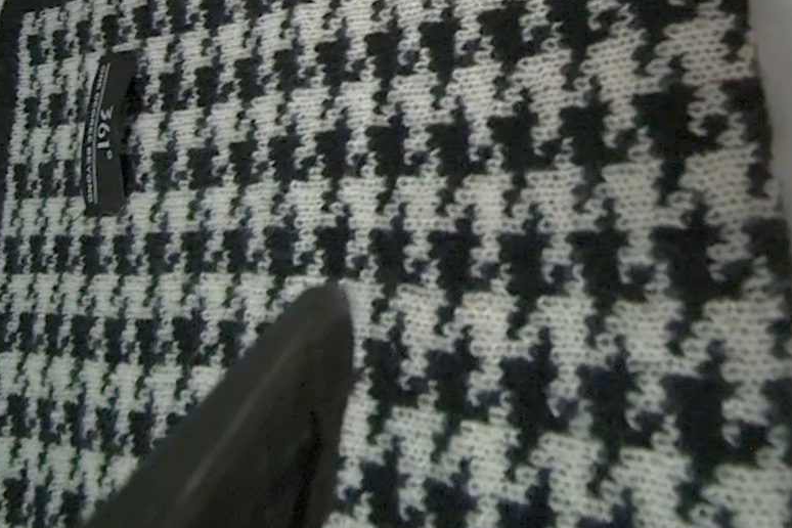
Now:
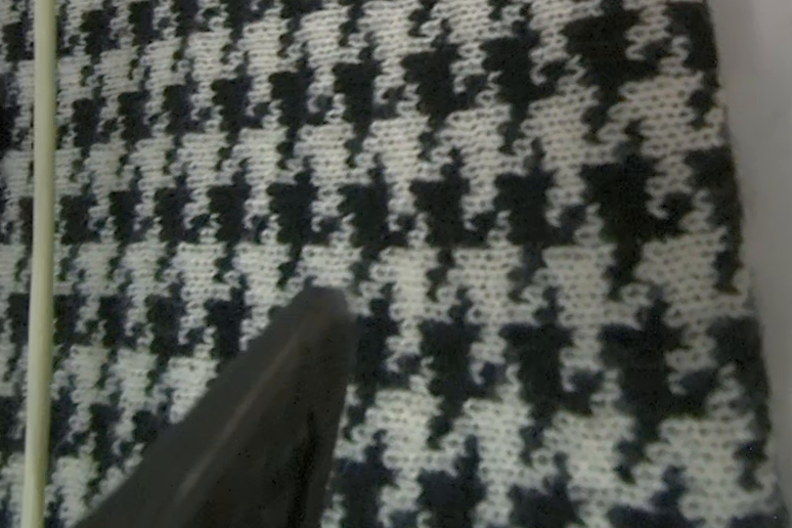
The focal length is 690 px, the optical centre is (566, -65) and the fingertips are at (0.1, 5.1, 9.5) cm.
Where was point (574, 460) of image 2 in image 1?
[631, 340]
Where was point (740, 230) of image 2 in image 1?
[770, 148]
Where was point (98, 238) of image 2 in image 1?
[221, 183]
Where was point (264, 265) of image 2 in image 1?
[364, 195]
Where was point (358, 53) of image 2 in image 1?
[440, 13]
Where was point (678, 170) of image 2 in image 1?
[715, 96]
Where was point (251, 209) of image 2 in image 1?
[352, 149]
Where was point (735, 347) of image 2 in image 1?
[766, 242]
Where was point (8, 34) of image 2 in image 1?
[137, 15]
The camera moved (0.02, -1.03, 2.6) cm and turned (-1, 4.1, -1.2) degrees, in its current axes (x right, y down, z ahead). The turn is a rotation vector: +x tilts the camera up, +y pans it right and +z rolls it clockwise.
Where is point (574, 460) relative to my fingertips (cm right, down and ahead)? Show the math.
Same point in image 1: (631, 340)
Lens distortion: small
With the camera's turn undone = (631, 340) rotated by (1, -4.1, 1.2) degrees = (573, 323)
Disparity in y = 323 − 460 = -137 px
Pixels from centre = 323 − (-65) = 388 px
Depth = (focal length × move down − pixels from centre × move ahead) ÷ disparity = (690 × (-1.03) − 388 × 2.6) ÷ (-137) = (-710.7 − 1008.8) ÷ (-137) = -1719.5 ÷ (-137) = 12.6 cm
Right of the camera ≈ 0.1 cm
Down from the camera ≈ 9.0 cm
Offset = (right, down, depth) − fingertips = (0.1, 9.0, 12.6) − (0.1, 5.1, 9.5) = (0.0, 3.9, 3.1) cm
Between the fingers? no
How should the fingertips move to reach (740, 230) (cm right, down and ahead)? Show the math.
Same point in image 1: (770, 148)
Lens distortion: small
With the camera's turn undone = (770, 148) rotated by (1, -4.1, 1.2) degrees = (712, 135)
Disparity in y = 135 − 230 = -95 px
Pixels from centre = 135 − (-65) = 200 px
Depth = (focal length × move down − pixels from centre × move ahead) ÷ disparity = (690 × (-1.03) − 200 × 2.6) ÷ (-95) = (-710.7 − 520) ÷ (-95) = -1230.7 ÷ (-95) = 13.0 cm
Right of the camera ≈ 3.2 cm
Down from the camera ≈ 5.2 cm
Offset = (right, down, depth) − fingertips = (3.2, 5.2, 13.0) − (0.1, 5.1, 9.5) = (3.1, 0.1, 3.5) cm
Between the fingers? no
